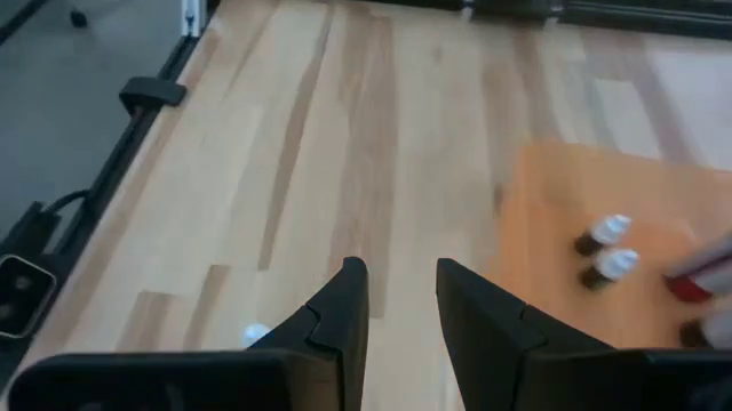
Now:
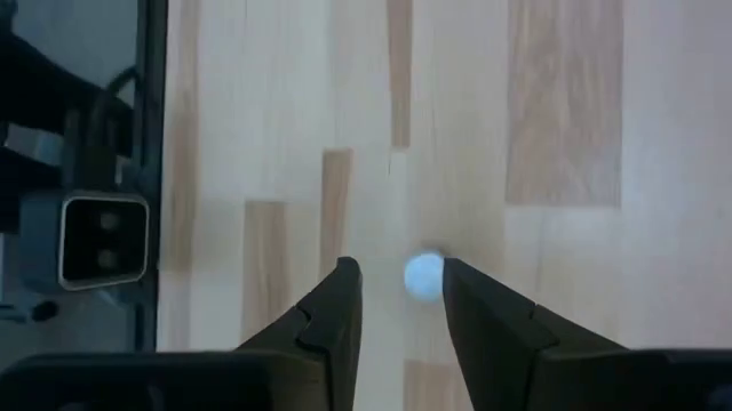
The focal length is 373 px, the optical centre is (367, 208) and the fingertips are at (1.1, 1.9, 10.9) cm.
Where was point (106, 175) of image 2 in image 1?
[35, 251]
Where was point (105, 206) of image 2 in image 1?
[25, 271]
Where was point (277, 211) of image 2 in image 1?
[163, 301]
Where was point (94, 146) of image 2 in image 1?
[38, 228]
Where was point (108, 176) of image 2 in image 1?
[35, 252]
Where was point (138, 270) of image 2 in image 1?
[19, 331]
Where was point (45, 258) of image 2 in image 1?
out of view
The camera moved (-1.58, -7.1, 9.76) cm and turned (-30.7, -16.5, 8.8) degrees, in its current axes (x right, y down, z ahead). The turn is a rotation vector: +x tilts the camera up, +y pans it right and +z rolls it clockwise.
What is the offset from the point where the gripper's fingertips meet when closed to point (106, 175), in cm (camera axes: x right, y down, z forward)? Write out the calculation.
Match in image 1: (35, 251)
Lens distortion: small
With the camera's turn undone = (35, 251) rotated by (30.7, 16.5, -8.8) degrees = (176, 90)
Parallax in y = 90 - 175 = -85 px
Pixels from centre = 90 - 208 = -118 px
Depth = (focal length * move down - pixels from centre * move ahead) / parallax = (373 * (-7.1) - (-118) * 9.76) / (-85) = (-2648.3 - (-1151.68)) / (-85) = -1496.62 / (-85) = 17.6 cm
Right of the camera = (x - centre x) * depth / focal length = (106 - 367) * 17.6 / 373 = -12.3 cm
Down from the camera = (y - centre y) * depth / focal length = (175 - 208) * 17.6 / 373 = -1.6 cm
From the fingertips = (right, down, depth) - fingertips = (-12.3, -1.6, 17.6) - (1.1, 1.9, 10.9) = (-13.4, -3.5, 6.7) cm
Between the fingers? no
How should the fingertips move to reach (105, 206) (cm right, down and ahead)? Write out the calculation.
Match in image 1: (25, 271)
Lens distortion: small
With the camera's turn undone = (25, 271) rotated by (30.7, 16.5, -8.8) degrees = (177, 109)
Parallax in y = 109 - 206 = -97 px
Pixels from centre = 109 - 208 = -99 px
Depth = (focal length * move down - pixels from centre * move ahead) / parallax = (373 * (-7.1) - (-99) * 9.76) / (-97) = (-2648.3 - (-966.24)) / (-97) = -1682.06 / (-97) = 17.3 cm
Right of the camera = (x - centre x) * depth / focal length = (105 - 367) * 17.3 / 373 = -12.2 cm
Down from the camera = (y - centre y) * depth / focal length = (206 - 208) * 17.3 / 373 = -0.1 cm
From the fingertips = (right, down, depth) - fingertips = (-12.2, -0.1, 17.3) - (1.1, 1.9, 10.9) = (-13.3, -2.0, 6.4) cm
Between the fingers? no
